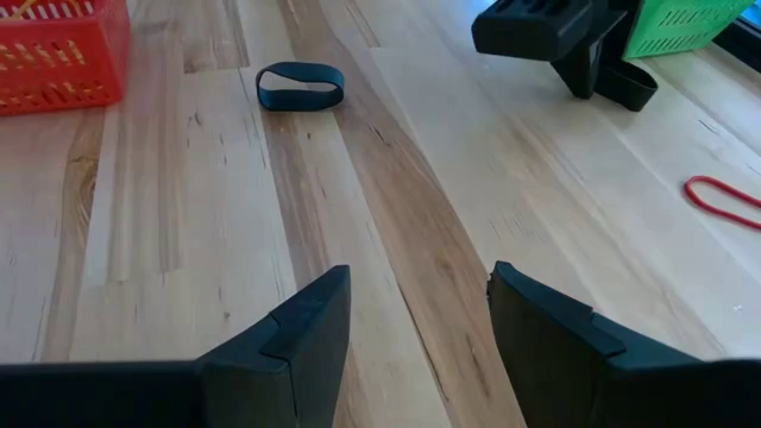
The red basket at (x=64, y=46) sits on which side of the fingers, left or right? Left
The green basket at (x=680, y=24) sits on which side of the fingers, left or right? Right
The green basket at (x=680, y=24): still ahead of the fingertips after they advance 18 cm in the direction they face? Yes or no? Yes
Along the tool's pointing axis, how far past the tip is the red basket at (x=64, y=46), in cm? ~11.7 cm
